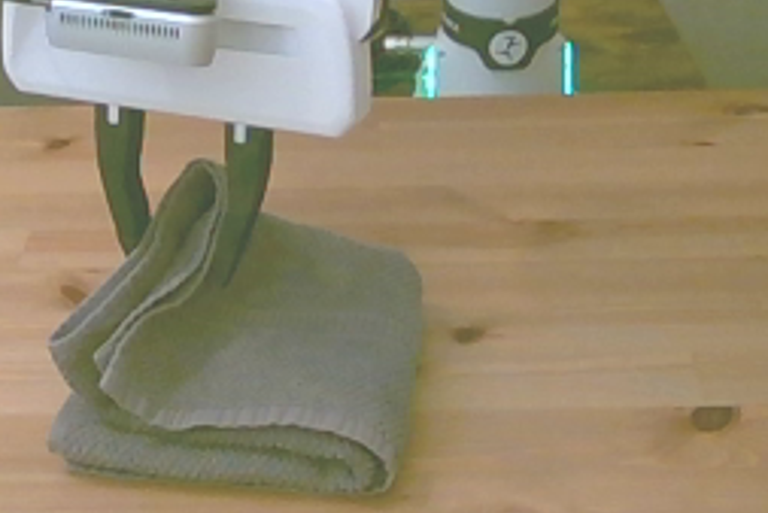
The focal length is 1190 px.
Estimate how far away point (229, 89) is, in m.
0.608
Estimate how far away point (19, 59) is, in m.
0.641
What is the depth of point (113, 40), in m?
0.620
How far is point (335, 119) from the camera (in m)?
0.596
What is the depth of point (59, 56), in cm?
63.3
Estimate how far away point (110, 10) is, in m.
0.618
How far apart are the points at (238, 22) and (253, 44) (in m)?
0.013
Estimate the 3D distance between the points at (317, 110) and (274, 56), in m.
0.034
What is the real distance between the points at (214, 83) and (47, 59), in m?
0.097
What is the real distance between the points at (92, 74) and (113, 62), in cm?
1.5
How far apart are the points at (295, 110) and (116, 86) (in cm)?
10.0
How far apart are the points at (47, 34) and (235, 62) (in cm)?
10.8
